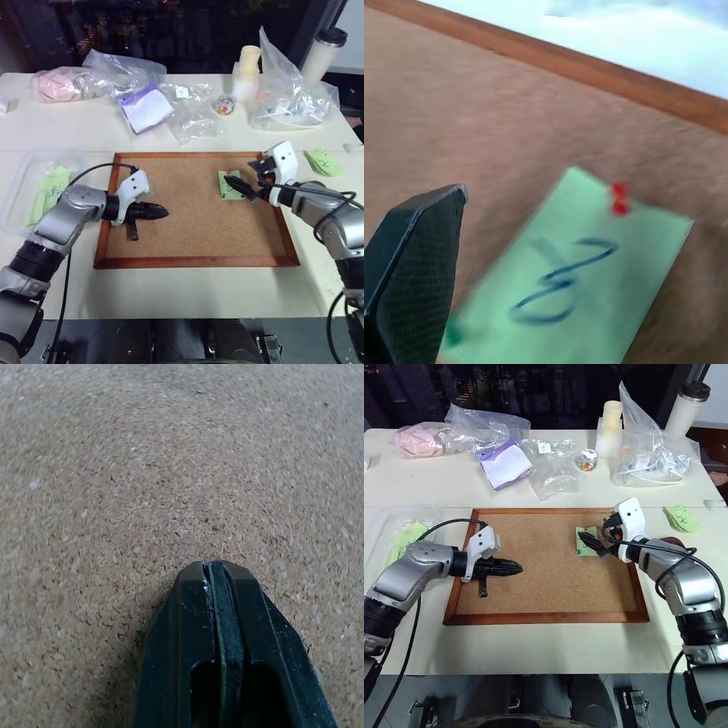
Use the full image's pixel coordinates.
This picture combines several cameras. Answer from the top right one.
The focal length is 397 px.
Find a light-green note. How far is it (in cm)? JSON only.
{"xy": [569, 318], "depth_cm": 12.8}
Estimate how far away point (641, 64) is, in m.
0.20
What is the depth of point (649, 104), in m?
0.18
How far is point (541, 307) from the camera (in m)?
0.13
